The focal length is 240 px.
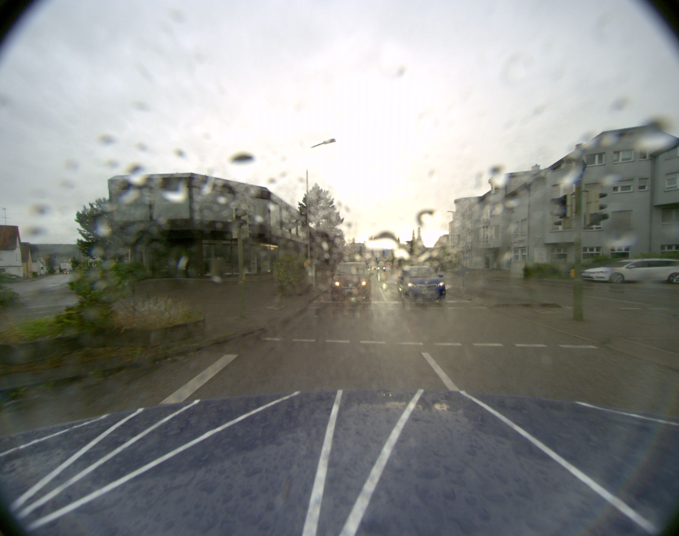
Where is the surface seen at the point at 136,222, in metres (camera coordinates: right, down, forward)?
(-13.44, -3.15, 15.71)

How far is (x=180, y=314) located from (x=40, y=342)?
2.00 metres

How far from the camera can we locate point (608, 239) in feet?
73.5

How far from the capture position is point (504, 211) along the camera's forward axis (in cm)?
2927

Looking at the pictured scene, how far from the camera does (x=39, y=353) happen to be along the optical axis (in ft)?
12.1

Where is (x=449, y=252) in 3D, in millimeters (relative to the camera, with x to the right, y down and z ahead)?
(22948, -3925, 50557)

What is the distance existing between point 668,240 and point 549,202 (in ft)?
32.0

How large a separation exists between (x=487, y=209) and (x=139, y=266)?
38.4 meters

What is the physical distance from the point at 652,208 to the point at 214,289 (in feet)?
120

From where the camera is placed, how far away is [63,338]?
12.4 ft

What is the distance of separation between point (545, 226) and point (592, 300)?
1864 centimetres

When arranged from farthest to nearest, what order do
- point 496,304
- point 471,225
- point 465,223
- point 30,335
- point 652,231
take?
1. point 465,223
2. point 471,225
3. point 652,231
4. point 496,304
5. point 30,335

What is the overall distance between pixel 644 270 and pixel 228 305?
23159mm

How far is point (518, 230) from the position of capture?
2768cm

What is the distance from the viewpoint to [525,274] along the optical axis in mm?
20166

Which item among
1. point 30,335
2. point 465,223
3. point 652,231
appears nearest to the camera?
point 30,335

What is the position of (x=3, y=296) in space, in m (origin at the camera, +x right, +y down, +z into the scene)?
(-11.78, 0.91, 8.32)

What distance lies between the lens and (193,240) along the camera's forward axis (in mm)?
16925

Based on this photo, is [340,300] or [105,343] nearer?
[105,343]

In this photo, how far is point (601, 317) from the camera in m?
6.65

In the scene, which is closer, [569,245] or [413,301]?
[413,301]

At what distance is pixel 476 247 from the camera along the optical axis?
35.1m

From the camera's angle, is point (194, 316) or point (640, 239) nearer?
point (194, 316)
